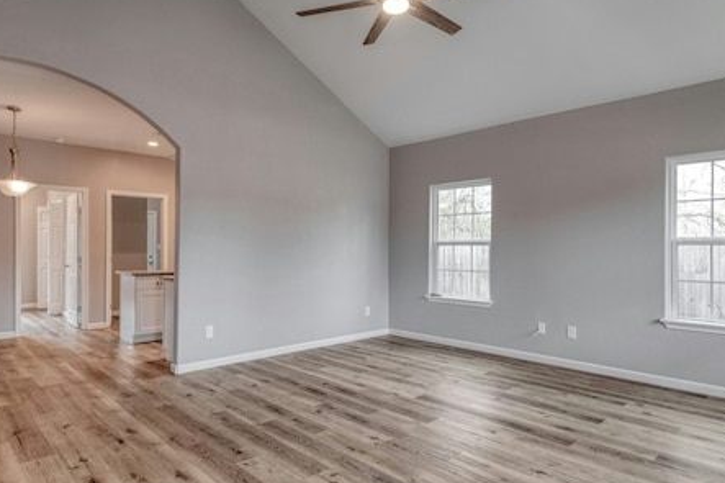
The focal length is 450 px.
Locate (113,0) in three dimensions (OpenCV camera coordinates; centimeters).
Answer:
(-222, -214, 396)

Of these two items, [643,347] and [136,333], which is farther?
[136,333]

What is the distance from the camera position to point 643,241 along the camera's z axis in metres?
4.37

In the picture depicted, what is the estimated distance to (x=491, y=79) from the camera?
4.83 metres

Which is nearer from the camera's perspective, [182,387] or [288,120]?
[182,387]

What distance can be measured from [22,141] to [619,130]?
7.65m

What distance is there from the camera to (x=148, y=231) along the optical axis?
8.81 metres

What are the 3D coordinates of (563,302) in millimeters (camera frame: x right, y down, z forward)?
(2114, 644, 4871)

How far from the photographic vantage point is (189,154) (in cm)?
446

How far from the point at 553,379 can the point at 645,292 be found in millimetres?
1177

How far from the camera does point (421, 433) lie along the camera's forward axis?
10.1ft

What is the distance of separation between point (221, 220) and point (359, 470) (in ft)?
9.91

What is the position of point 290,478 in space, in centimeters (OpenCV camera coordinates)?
(-40, 130, 243)

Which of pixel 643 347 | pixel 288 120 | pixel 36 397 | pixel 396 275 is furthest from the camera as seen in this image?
pixel 396 275

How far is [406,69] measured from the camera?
16.8 ft

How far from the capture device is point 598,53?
413cm

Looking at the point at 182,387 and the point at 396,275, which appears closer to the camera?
the point at 182,387

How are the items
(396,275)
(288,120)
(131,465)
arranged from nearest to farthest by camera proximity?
(131,465), (288,120), (396,275)

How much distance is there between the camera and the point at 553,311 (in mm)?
4936

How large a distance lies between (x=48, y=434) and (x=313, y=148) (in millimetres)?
3973

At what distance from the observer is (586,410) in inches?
141

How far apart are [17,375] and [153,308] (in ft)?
6.07

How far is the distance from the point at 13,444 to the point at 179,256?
2.01 m
